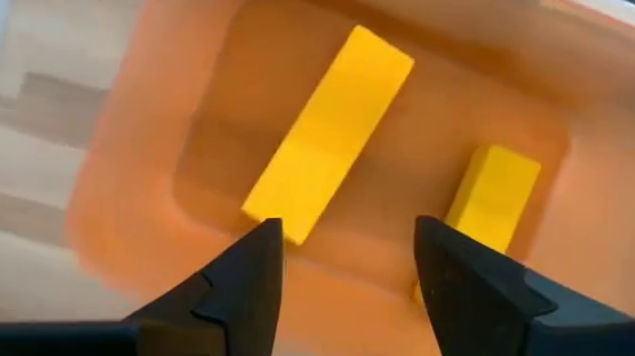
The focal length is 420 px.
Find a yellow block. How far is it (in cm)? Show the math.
Location: (310, 165)
Edge pixels: (298, 116), (358, 153)
Apparent span = sqrt((358 - 298)^2 + (153 - 116)^2) = 70 px
Physical span ≈ 3.0 cm
Distance from the camera = focal length * physical span / apparent span = 420 * 3.0 / 70 = 18.0 cm
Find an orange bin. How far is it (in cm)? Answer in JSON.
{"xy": [540, 79], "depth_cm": 18.5}
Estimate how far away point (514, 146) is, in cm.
19.8
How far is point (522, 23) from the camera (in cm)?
14.6
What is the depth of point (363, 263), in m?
0.195
